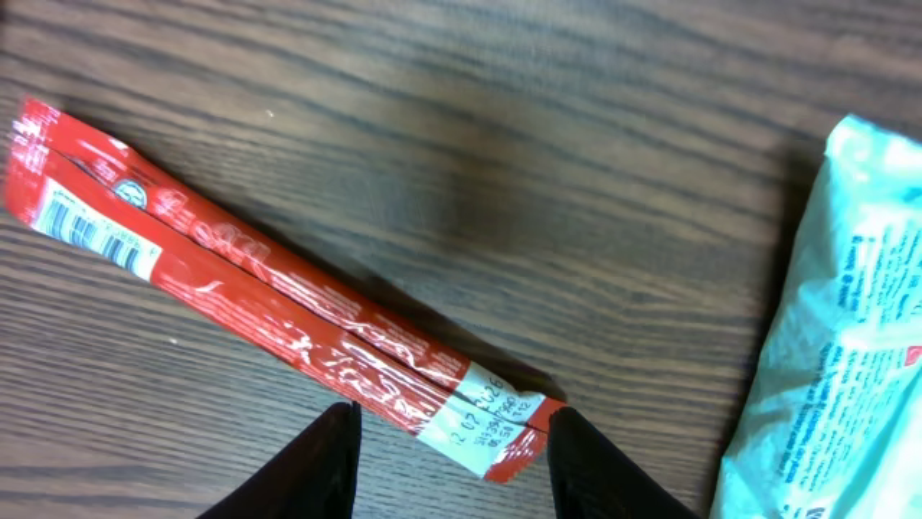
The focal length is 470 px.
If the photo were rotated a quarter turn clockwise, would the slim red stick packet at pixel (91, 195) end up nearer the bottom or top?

Top

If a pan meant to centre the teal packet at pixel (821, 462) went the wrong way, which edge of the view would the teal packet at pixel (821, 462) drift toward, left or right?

Right

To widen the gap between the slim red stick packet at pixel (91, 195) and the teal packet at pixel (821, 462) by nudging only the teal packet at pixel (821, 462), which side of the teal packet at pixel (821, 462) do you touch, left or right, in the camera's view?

Left

